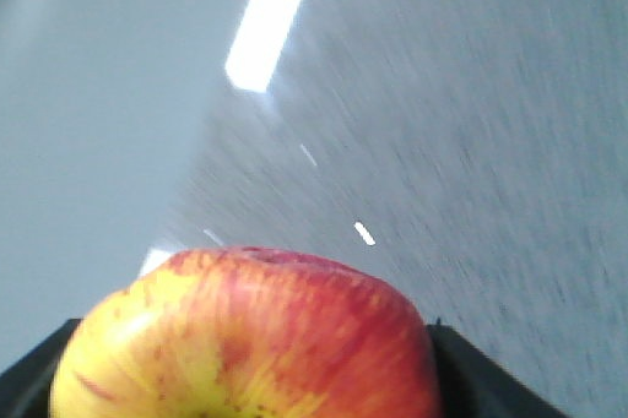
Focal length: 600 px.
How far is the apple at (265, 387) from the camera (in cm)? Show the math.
Real span ~ 5.8 cm
Endpoints: (52, 387), (438, 387)
Span in pixels = 438 - 52 = 386 px
Depth = focal length * real span / span in pixels = 600 * 5.8 / 386 = 9.0 cm
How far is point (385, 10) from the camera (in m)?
0.453
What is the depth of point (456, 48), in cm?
42.7
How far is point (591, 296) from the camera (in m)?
0.334
